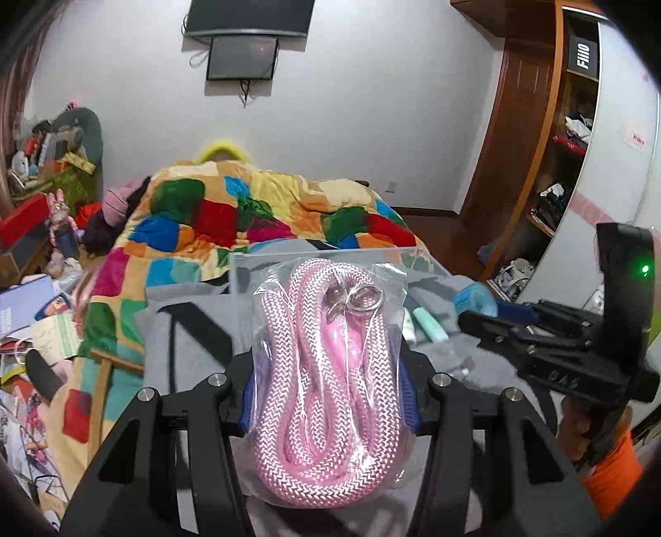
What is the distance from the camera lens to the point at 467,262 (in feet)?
5.728

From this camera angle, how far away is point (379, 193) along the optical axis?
202.6 centimetres

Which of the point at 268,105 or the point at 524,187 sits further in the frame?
the point at 268,105

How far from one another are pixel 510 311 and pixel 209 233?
663 mm

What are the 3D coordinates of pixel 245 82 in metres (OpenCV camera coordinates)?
(-0.510, -1.107, 1.165)

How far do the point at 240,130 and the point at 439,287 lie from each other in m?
1.512

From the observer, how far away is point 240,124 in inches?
52.59

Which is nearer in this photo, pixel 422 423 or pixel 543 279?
pixel 422 423

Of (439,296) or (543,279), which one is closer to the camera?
(439,296)

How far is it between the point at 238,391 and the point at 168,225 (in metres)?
0.612

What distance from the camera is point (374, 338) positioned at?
9.7cm

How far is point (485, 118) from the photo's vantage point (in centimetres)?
175.8

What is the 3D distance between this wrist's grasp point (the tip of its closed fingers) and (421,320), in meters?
0.218

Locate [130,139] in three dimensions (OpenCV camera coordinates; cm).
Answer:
(-126.0, -80.7, 106.5)

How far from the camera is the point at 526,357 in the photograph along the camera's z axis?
107mm

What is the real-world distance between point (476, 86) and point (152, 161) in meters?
2.650

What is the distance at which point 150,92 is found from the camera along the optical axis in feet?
3.123

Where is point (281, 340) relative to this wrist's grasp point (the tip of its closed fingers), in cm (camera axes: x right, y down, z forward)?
(-1.8, -0.7, -3.9)

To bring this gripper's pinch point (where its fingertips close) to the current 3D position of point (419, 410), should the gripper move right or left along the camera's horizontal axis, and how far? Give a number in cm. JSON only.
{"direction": "right", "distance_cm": 2.7}

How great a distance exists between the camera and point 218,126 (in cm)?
128.6

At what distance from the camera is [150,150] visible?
1180mm

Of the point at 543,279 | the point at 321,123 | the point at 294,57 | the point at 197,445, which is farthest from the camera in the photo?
the point at 321,123

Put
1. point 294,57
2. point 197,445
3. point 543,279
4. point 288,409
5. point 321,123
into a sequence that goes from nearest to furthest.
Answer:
point 197,445 < point 288,409 < point 543,279 < point 294,57 < point 321,123

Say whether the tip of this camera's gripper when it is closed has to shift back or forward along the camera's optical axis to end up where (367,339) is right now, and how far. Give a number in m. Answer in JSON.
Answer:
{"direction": "back", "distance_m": 0.033}

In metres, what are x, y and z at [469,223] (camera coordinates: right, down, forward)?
(1.360, -0.428, 2.201)

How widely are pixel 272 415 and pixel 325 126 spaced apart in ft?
5.781

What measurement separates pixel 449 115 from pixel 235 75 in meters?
1.690
